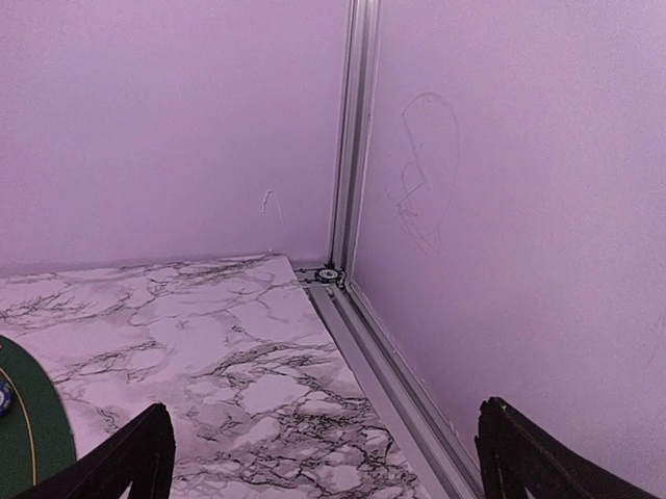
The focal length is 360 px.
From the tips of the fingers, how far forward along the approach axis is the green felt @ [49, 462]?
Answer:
3cm.
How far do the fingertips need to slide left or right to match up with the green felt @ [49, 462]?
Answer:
Left 20cm.
